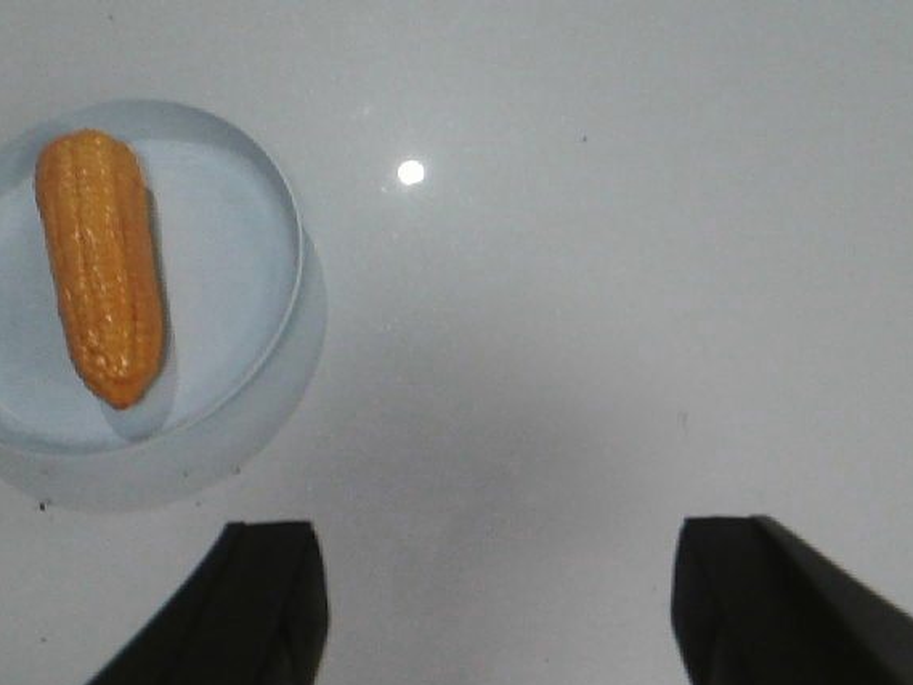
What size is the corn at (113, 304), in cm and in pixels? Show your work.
True size: about 12.7 cm
Edges: (79, 132), (133, 402)
Size in pixels = sqrt((133 - 79)^2 + (402 - 132)^2) = 275 px
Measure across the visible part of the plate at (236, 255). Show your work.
True size: about 19.0 cm
Edges: (147, 101), (147, 483)
Size in pixels = 483 - 101 = 382 px
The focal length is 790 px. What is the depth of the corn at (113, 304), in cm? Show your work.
Depth = focal length * true size / size in pixels = 790 * 12.7 / 275 = 36.5 cm
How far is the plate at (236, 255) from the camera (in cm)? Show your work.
Depth = focal length * true size / size in pixels = 790 * 19.0 / 382 = 39.3 cm
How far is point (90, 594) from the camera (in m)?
0.344
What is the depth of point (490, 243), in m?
0.383
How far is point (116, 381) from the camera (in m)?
0.340
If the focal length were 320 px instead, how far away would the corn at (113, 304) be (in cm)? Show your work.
Depth = focal length * true size / size in pixels = 320 * 12.7 / 275 = 14.8 cm
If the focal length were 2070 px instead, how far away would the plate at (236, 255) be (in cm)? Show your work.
Depth = focal length * true size / size in pixels = 2070 * 19.0 / 382 = 103.0 cm
